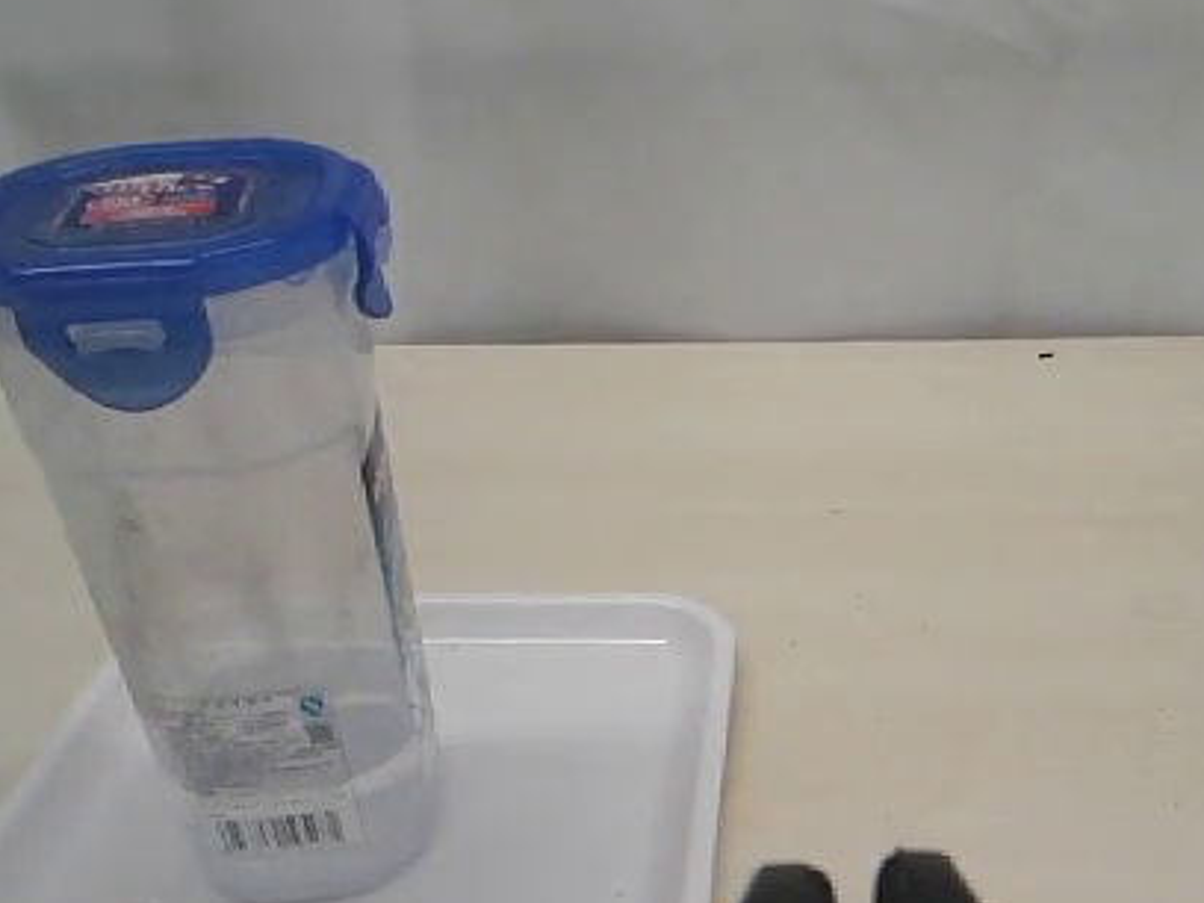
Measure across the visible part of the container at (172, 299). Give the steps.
Actual size ~ 18.0 cm
Opposite edges: (143, 144), (210, 876)
Size in the image = sqrt((210 - 143)**2 + (876 - 144)**2) = 735 px
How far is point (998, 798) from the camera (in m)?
0.413
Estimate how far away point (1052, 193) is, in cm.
67.3
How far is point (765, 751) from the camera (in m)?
0.432
